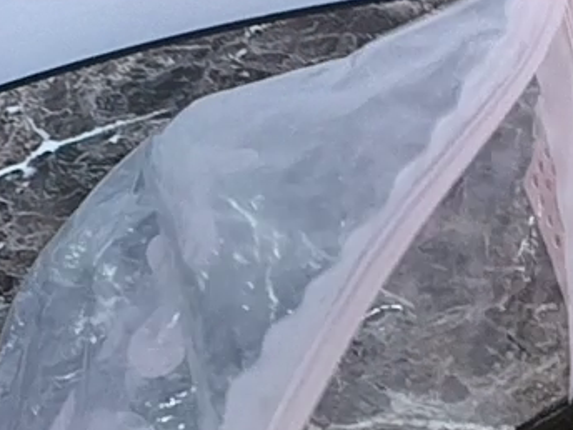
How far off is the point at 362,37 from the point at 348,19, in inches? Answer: 1.0
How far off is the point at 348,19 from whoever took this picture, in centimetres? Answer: 47.8
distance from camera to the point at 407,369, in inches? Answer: 12.5
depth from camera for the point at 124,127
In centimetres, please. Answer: 43.1
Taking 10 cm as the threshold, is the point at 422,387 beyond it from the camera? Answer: yes
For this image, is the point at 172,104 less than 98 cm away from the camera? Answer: yes
